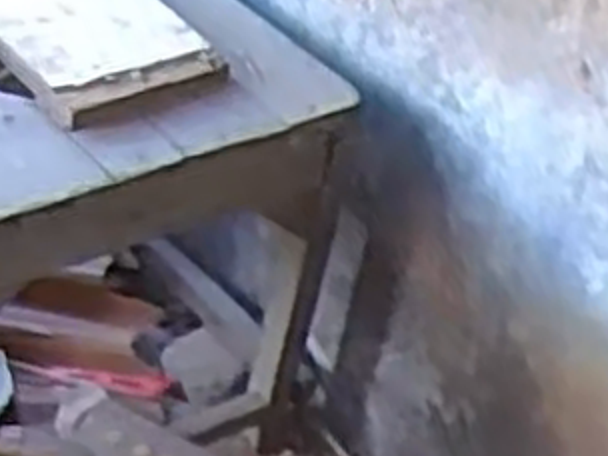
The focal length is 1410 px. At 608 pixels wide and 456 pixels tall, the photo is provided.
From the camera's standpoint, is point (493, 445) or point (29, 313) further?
point (29, 313)

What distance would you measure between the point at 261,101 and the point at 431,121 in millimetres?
145

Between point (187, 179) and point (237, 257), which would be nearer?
point (187, 179)

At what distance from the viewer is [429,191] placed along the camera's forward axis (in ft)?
4.044

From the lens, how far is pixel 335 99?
116.1cm

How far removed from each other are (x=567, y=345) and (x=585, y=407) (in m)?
0.053

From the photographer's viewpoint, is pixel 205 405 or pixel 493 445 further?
pixel 205 405

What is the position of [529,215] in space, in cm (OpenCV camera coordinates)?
(17.9, -1.1, 115.7)

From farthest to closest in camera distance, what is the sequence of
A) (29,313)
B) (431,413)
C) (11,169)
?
(29,313)
(431,413)
(11,169)

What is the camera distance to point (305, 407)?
1.427 meters

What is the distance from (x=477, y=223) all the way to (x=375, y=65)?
159 mm

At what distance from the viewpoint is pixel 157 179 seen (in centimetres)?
104.8

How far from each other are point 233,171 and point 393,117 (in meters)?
0.199

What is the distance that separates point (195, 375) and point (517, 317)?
413mm

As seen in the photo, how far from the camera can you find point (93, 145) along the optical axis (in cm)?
108.0

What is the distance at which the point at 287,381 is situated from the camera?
4.556 ft

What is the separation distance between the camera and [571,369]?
3.880 feet

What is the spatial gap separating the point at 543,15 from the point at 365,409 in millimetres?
484

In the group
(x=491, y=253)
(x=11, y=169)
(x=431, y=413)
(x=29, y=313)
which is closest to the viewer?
(x=11, y=169)

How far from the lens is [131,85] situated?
112.4 cm

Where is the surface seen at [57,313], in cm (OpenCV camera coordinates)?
(-26.6, 9.2, 150.1)

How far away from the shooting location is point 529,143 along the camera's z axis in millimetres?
1126

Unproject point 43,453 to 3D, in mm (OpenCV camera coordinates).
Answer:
(-249, 216, 1330)
